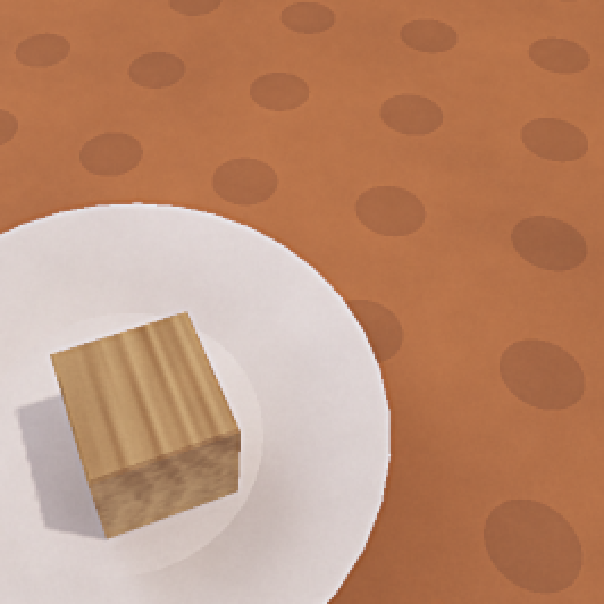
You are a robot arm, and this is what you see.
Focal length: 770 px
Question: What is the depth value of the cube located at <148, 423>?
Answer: Maybe 7.1 inches.

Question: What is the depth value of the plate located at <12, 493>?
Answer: Maybe 8.1 inches.

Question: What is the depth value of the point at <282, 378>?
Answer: Maybe 9.0 inches.

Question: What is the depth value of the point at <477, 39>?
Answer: Maybe 13.6 inches.

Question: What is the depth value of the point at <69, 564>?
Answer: Maybe 7.7 inches.

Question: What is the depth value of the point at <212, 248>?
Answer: Maybe 9.7 inches.

